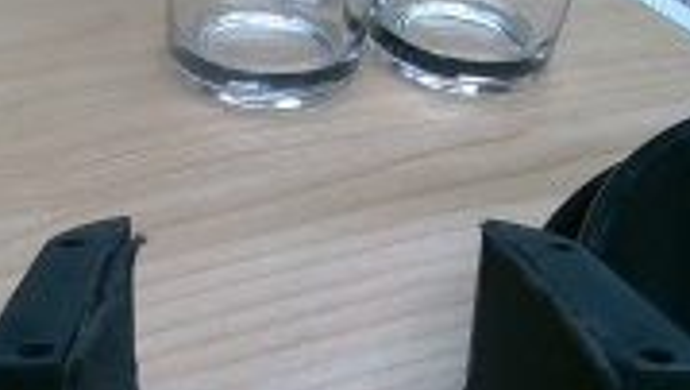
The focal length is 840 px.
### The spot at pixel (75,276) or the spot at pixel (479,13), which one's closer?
the spot at pixel (75,276)

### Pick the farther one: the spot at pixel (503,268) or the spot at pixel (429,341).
the spot at pixel (429,341)

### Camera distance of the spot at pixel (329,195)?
0.210 metres

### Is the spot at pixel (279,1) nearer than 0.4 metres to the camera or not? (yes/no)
yes

